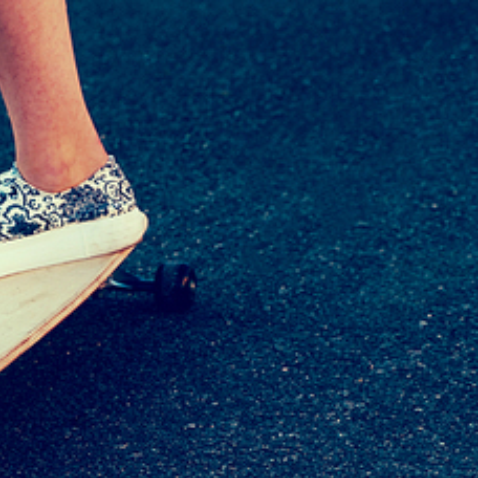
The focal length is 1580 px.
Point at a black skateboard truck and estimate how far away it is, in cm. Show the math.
Location: (162, 286)
Endpoints: (107, 281), (196, 290)
Size in pixels = √((196 − 107)² + (290 − 281)²) = 89 px
Actual size ≈ 9.4 cm
Distance = focal length × actual size ÷ size in pixels = 1580 × 9.4 ÷ 89 = 166.9 cm
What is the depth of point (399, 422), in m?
1.453
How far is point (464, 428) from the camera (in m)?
1.438
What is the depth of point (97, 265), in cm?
160.1
